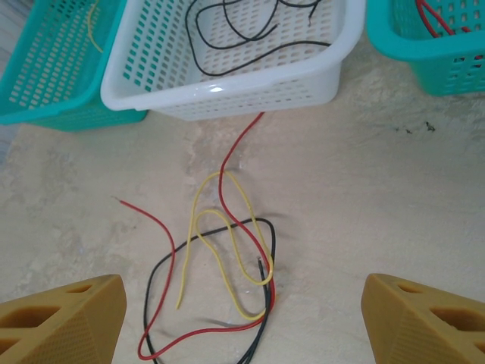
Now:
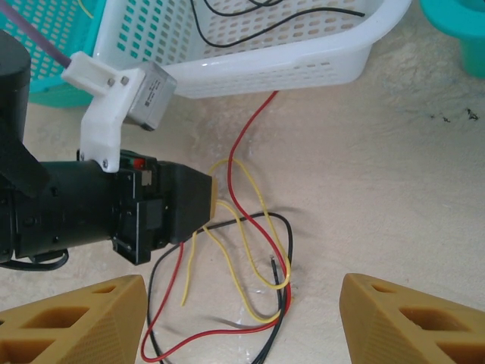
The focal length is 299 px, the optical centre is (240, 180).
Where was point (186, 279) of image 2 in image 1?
[181, 283]
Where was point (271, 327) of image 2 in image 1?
[258, 324]
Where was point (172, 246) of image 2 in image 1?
[168, 252]
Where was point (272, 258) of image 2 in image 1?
[259, 259]
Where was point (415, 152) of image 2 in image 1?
[383, 160]
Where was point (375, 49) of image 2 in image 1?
[347, 74]
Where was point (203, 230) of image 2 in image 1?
[197, 237]
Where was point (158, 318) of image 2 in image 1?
[154, 322]
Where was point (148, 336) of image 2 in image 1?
[144, 339]
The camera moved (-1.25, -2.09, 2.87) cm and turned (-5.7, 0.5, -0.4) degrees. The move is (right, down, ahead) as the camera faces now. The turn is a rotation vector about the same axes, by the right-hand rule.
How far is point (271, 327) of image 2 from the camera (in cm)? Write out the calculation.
Match in image 1: (258, 324)
Lens distortion: small
Corrected for the turn = (258, 324) rotated by (5.7, -0.5, 0.4) degrees = (254, 289)
Parallax in y = 289 − 327 = -38 px
Pixels from centre = 289 − 180 = 109 px
Depth = (focal length × move down − pixels from centre × move ahead) ÷ parallax = (299 × (-2.09) − 109 × 2.87) ÷ (-38) = (-624.91 − 312.83) ÷ (-38) = -937.74 ÷ (-38) = 24.7 cm
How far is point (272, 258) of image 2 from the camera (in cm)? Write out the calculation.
Match in image 1: (259, 259)
Lens distortion: small
Corrected for the turn = (259, 259) rotated by (5.7, -0.5, 0.4) degrees = (256, 228)
Parallax in y = 228 − 258 = -30 px
Pixels from centre = 228 − 180 = 48 px
Depth = (focal length × move down − pixels from centre × move ahead) ÷ parallax = (299 × (-2.09) − 48 × 2.87) ÷ (-30) = (-624.91 − 137.76) ÷ (-30) = -762.67 ÷ (-30) = 25.4 cm
